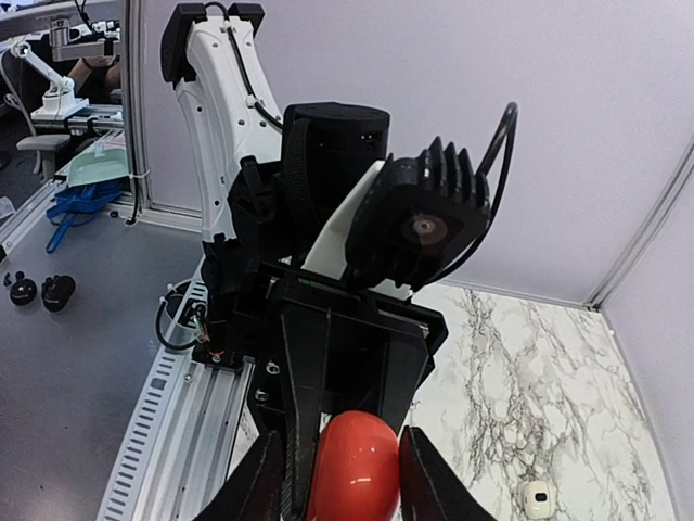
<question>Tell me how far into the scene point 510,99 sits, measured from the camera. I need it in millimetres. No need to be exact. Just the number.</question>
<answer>506</answer>
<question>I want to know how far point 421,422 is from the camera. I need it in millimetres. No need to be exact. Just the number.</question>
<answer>446</answer>
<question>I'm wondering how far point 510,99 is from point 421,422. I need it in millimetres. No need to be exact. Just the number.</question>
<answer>491</answer>
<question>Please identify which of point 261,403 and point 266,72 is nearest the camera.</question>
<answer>point 261,403</answer>
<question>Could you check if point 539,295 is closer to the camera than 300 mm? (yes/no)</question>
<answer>No.</answer>
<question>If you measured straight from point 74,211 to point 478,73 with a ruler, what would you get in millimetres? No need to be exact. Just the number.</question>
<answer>742</answer>
